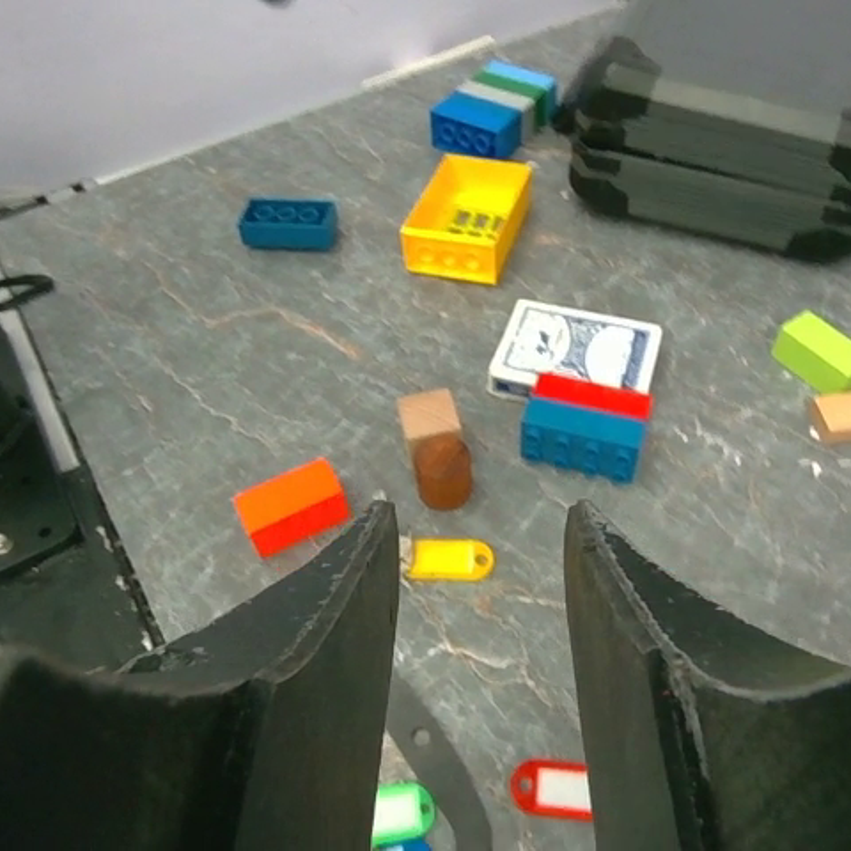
In standard image coordinates, is the x value of the orange block located at (x=291, y=506) less than half the image width?
Answer:
yes
As the camera sees it, on which side, right or left, is the orange block located at (x=291, y=506) free to be touched without a sideways swipe also catching the red tag located at (x=546, y=780)?
Answer:
left
